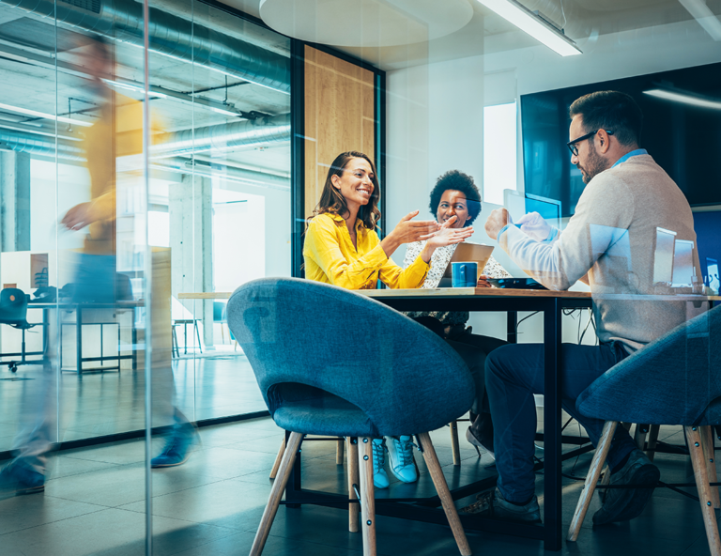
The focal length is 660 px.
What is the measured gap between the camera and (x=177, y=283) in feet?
5.76

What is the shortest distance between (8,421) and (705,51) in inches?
92.3

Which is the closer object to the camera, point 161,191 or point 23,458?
point 161,191

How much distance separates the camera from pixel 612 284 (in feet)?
5.41

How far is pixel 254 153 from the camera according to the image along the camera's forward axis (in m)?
1.89

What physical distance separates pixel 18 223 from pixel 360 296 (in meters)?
1.41

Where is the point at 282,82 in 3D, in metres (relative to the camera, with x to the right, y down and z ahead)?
(-0.22, -0.56, 1.88)

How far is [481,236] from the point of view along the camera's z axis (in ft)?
6.51

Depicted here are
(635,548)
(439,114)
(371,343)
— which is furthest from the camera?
(439,114)

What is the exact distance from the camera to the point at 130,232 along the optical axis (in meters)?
1.86

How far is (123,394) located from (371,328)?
3.39 ft

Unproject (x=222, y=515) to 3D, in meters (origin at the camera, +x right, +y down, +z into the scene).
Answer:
(-0.38, 0.66, 1.83)

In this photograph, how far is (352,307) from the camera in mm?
1395

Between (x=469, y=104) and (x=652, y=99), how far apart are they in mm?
525

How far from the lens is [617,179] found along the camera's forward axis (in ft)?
5.40

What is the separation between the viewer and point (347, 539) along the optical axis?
71.7 inches

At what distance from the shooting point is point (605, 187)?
165 centimetres

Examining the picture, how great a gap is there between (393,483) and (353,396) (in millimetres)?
767

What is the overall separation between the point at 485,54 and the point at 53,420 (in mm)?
1791

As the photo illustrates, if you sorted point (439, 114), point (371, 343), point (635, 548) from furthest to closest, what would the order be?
point (439, 114)
point (635, 548)
point (371, 343)

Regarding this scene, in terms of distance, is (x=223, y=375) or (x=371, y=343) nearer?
(x=371, y=343)

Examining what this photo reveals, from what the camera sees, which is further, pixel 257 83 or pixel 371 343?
pixel 257 83

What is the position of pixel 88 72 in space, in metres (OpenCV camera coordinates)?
(-0.85, -0.64, 2.05)
